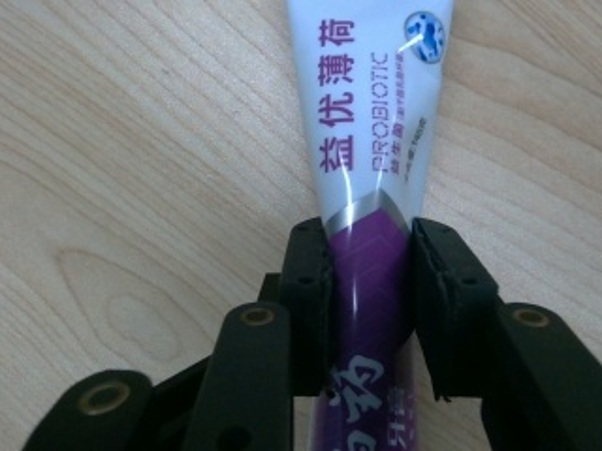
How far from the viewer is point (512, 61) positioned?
110 mm

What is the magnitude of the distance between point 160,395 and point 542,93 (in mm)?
118

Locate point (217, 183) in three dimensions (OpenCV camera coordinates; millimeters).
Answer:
(-23, -12, 118)

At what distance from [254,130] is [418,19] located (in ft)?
0.173

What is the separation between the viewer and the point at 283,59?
4.62 inches

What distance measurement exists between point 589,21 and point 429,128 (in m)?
0.067

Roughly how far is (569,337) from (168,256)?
0.323ft

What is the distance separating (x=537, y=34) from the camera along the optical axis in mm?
110

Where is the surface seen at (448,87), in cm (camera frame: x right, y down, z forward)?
(4.2, -3.9, 11.2)

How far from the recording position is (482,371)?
7.0 centimetres

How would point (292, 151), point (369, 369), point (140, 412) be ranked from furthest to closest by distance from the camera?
point (292, 151) > point (369, 369) > point (140, 412)

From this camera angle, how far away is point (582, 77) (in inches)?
4.25

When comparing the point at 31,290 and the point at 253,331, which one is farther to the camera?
the point at 31,290

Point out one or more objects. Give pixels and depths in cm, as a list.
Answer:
- purple-and-white toothpaste tube (371, 113): 8.4 cm

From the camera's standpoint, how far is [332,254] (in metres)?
0.084

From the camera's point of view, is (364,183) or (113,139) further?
(113,139)

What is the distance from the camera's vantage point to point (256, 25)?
0.119 meters

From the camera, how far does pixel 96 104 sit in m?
0.123
